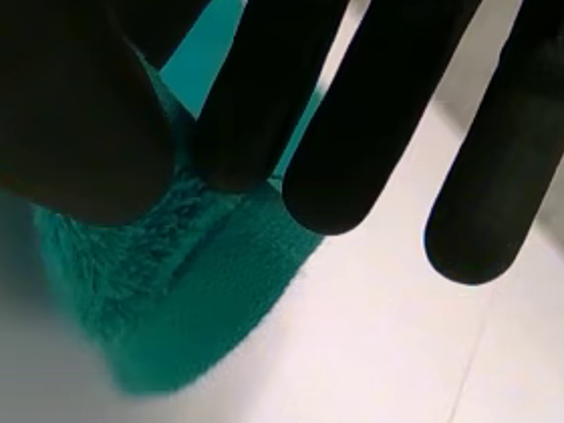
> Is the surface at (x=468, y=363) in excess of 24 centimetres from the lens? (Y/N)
Y
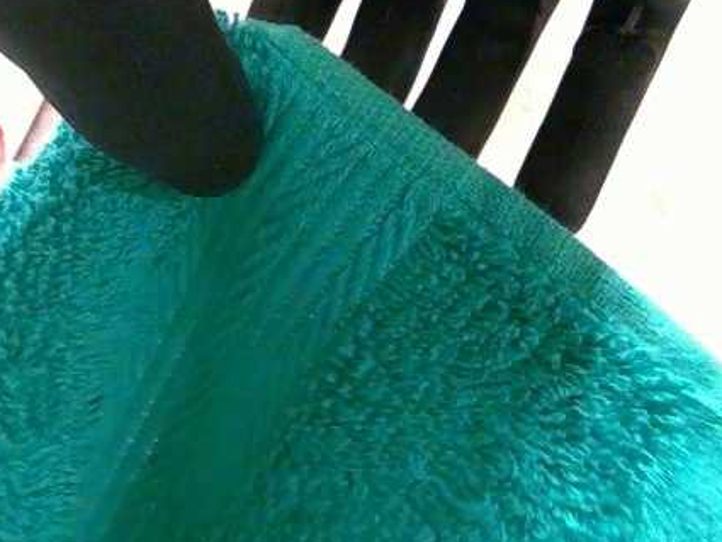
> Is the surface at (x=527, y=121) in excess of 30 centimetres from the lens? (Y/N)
Y
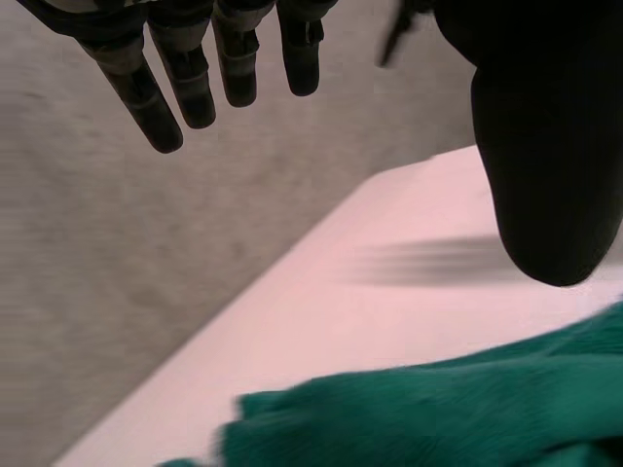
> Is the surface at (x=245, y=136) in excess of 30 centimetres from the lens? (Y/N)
Y
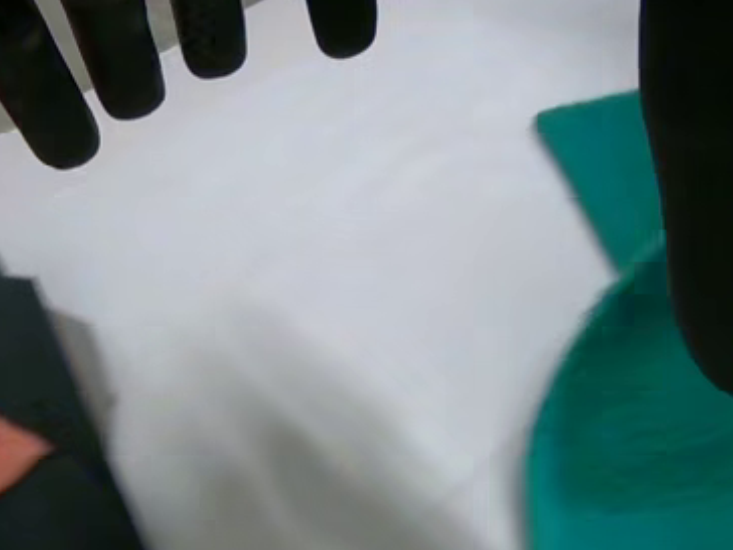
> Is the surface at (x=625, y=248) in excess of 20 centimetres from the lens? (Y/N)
Y
